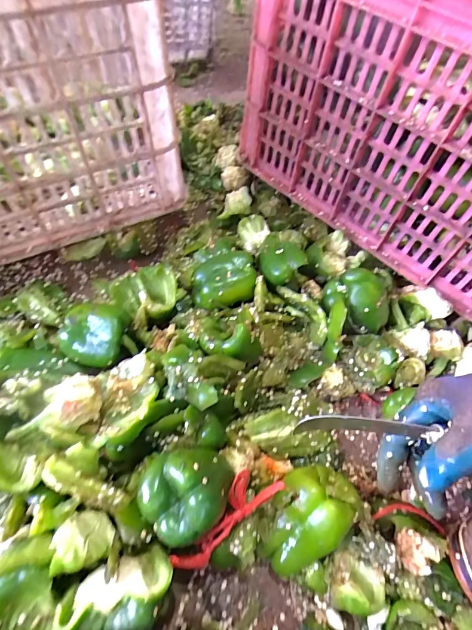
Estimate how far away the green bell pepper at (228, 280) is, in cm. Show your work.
Edge pixels: (191, 280), (255, 280)
Actual size ≈ 8.5 cm
Apparent size = 255 - 191 = 64 px
Focal length ≈ 360 px
Distance = focal length × actual size / apparent size = 360 × 8.5 / 64 = 47.8 cm
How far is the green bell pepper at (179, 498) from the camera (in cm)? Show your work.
Edge pixels: (184, 447), (184, 548)
Actual size ≈ 8.1 cm
Apparent size = 548 - 447 = 101 px
Distance = focal length × actual size / apparent size = 360 × 8.1 / 101 = 28.9 cm
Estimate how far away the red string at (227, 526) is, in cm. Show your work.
Edge pixels: (277, 480), (188, 570)
Actual size ≈ 10.4 cm
Apparent size = √((277 - 188)² + (570 - 480)²) = 127 px
Distance = focal length × actual size / apparent size = 360 × 10.4 / 127 = 29.5 cm
